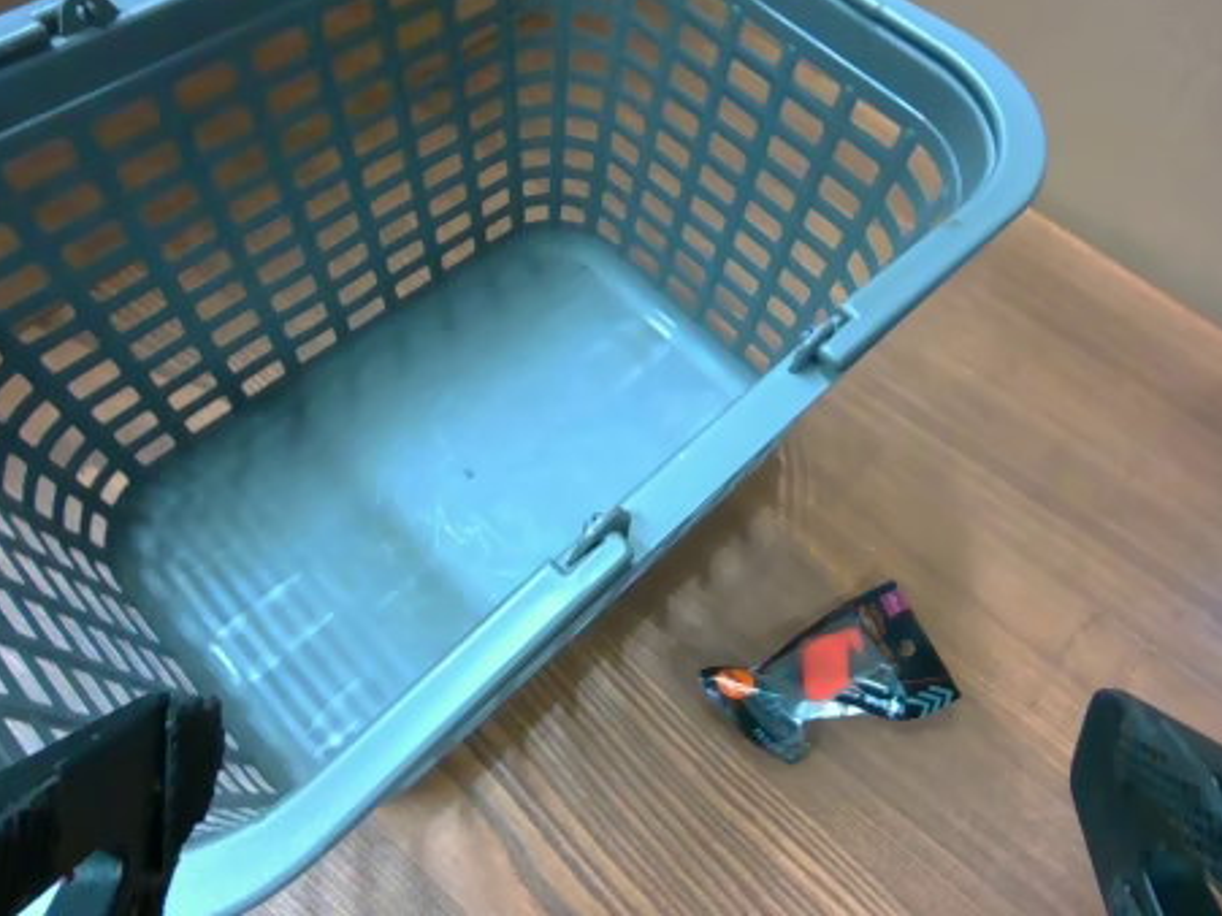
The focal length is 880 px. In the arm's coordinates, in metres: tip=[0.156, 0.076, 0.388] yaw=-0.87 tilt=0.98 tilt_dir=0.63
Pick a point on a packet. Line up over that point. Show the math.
Packet: pixel (835, 673)
Going straight down, the gripper lands at: (550, 886)
Error right in the picture ~ 0.149 m
Error up in the picture ~ 0.106 m
Picture right, in the arm's axes = (cos(yaw), sin(yaw)) = (cos(-0.87), sin(-0.87)) = (0.645, -0.764)
Picture up, in the arm's axes = (-sin(yaw), cos(yaw)) = (0.764, 0.645)
Move = error right * picture right + error up * picture up = 0.149 * (0.645, -0.764) + 0.106 * (0.764, 0.645) = (0.177, -0.045) m
Target = tip + move = (0.156, 0.076) + (0.177, -0.045) = (0.333, 0.031) m
Distance to move = sqrt(0.177**2 + (-0.045)**2) = 0.183 m
Lined up to begin with (within 0.02 m)? 0.183 >= 0.02, so no
